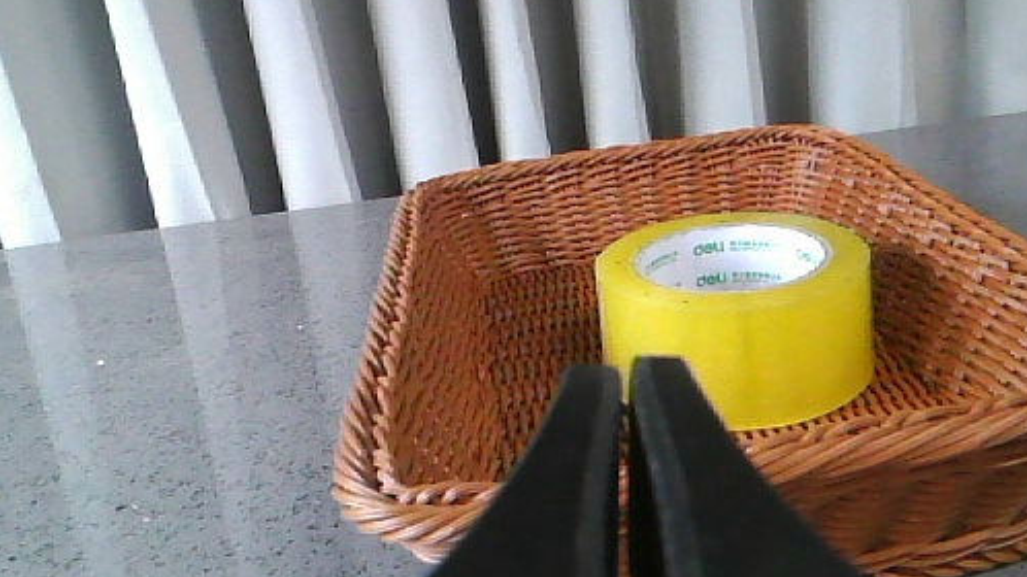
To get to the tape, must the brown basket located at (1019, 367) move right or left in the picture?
left
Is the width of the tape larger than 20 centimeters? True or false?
false
